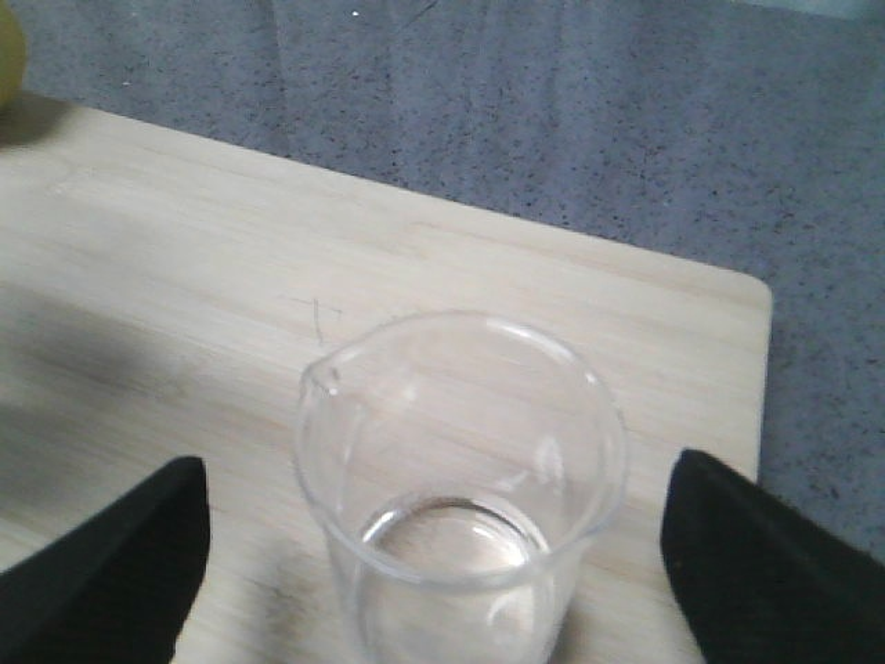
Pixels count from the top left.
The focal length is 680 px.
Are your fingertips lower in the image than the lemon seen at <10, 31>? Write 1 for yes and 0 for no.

1

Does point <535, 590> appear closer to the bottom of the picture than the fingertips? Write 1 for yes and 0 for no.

1

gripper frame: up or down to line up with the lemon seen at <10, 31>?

up

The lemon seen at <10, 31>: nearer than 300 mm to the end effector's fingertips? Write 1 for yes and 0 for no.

1

